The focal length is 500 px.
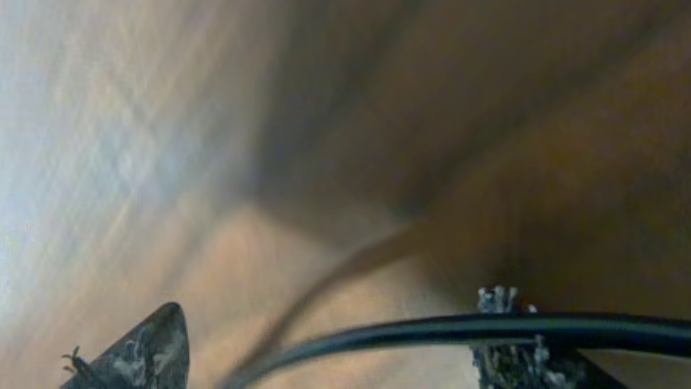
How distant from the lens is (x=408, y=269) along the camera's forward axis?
104mm

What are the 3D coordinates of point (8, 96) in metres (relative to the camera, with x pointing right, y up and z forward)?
(-0.122, 0.036, 0.174)

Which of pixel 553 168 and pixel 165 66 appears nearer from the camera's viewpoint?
pixel 553 168

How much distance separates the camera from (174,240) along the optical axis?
143mm

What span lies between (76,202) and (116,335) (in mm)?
50

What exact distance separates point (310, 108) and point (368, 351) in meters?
0.06

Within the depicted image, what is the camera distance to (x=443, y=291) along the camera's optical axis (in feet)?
0.33

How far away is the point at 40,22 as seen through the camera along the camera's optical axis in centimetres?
15.0

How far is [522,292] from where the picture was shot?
9.2cm

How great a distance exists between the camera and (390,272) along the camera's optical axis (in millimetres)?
106

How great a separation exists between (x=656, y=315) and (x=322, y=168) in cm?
6.5

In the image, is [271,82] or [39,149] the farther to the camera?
[39,149]

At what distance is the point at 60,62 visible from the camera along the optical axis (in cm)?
15.0

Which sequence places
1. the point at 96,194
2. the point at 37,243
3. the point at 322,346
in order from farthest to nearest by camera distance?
1. the point at 37,243
2. the point at 96,194
3. the point at 322,346

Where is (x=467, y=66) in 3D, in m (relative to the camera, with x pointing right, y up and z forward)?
(0.021, 0.022, 0.086)

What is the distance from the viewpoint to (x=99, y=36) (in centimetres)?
13.6

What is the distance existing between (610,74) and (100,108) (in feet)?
0.44

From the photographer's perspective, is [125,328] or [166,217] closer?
[166,217]

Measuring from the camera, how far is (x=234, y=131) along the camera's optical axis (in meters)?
0.12

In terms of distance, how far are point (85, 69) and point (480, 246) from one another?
0.12 meters

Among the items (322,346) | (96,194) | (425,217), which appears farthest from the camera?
(96,194)

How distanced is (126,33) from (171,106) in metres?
0.03

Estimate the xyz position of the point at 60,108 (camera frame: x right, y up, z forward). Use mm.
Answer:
(-93, 28, 157)
